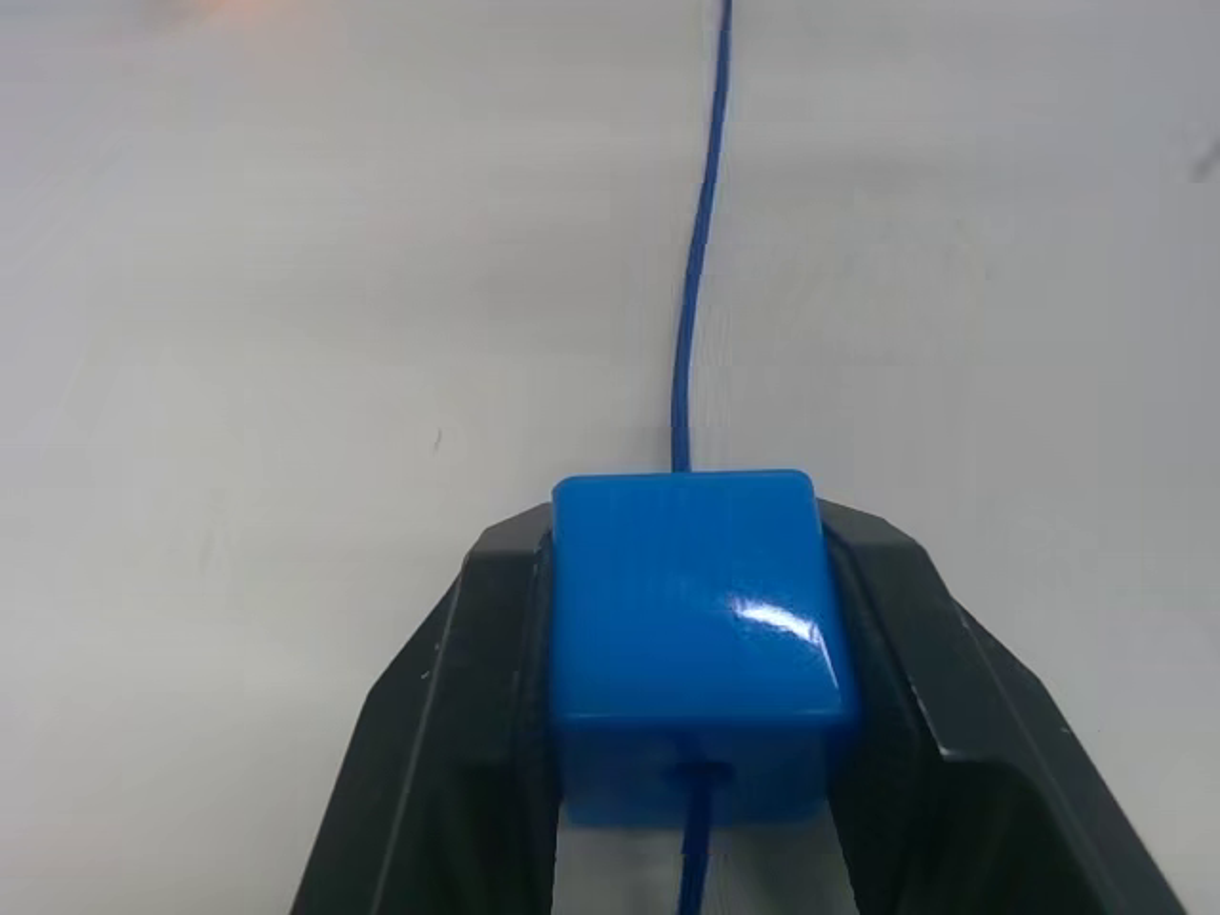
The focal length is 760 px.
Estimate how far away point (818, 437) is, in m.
0.13
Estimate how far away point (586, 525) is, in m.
0.08
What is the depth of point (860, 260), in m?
0.15
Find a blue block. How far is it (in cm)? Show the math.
Position in the image: (700, 649)
Endpoints: (697, 473), (706, 764)
Apparent size = √((706 - 697)² + (764 - 473)²) = 291 px
True size ≈ 2.9 cm
Depth = focal length · true size / apparent size = 760 · 2.9 / 291 = 7.6 cm
